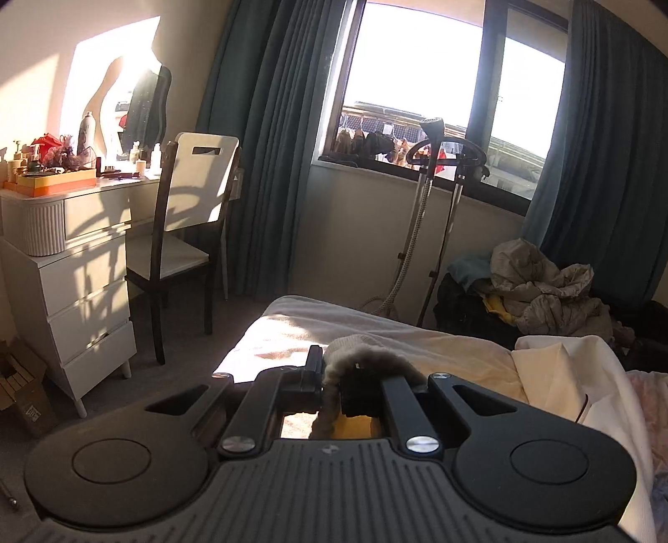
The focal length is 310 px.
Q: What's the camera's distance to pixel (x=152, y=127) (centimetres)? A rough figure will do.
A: 113 cm
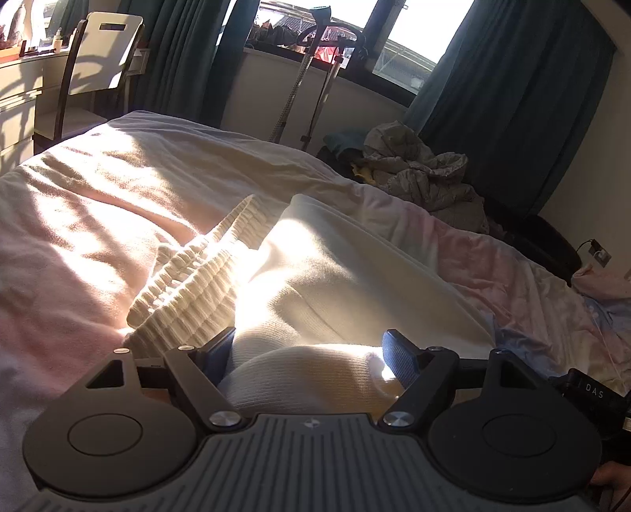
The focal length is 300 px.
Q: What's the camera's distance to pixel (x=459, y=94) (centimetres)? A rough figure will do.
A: 129 cm
